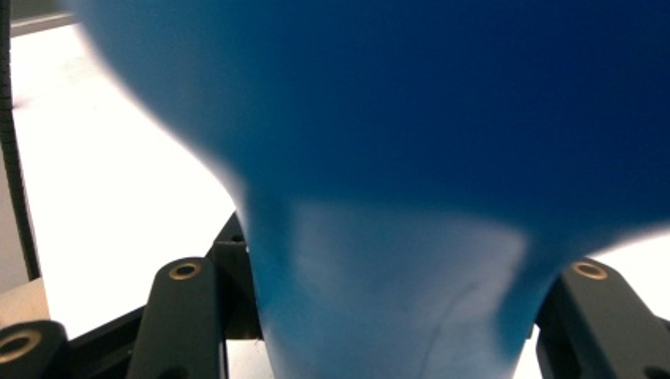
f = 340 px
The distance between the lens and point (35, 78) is 14.5 in.
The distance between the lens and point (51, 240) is 7.9 in.
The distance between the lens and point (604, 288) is 2.6 in.
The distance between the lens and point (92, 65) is 15.0 in.
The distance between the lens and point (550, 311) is 2.8 in.
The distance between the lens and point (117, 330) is 2.6 in.
